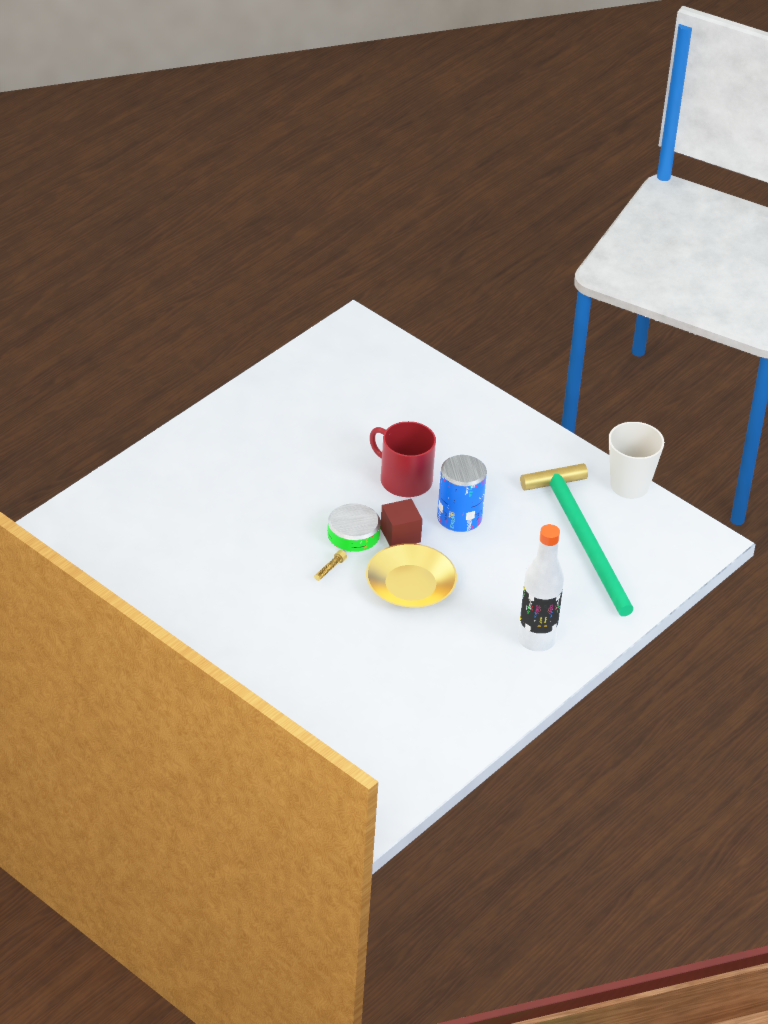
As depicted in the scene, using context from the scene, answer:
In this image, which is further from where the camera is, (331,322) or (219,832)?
(331,322)

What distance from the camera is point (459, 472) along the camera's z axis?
4.414 metres

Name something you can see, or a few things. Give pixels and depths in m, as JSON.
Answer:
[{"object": "plate", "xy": [411, 575], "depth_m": 4.388}, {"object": "mug", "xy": [406, 457], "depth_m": 4.467}]

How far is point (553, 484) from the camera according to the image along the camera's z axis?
453.8 centimetres

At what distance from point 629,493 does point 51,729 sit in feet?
3.343

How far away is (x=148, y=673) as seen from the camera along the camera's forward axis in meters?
4.068

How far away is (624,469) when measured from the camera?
177.12 inches

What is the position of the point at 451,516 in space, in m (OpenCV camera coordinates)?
(0.109, 0.007, 4.448)

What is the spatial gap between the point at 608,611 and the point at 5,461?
1631mm

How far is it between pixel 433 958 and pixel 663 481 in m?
1.310

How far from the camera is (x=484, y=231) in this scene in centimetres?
614.5

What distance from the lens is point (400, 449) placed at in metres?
4.565

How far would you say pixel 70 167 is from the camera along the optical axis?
624.4 cm

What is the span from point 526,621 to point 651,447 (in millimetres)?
459

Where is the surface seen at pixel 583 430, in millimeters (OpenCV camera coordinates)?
(411, -168, 5672)

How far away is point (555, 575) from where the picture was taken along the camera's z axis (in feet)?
13.735

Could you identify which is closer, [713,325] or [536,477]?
[536,477]

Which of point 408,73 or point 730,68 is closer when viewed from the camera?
point 730,68
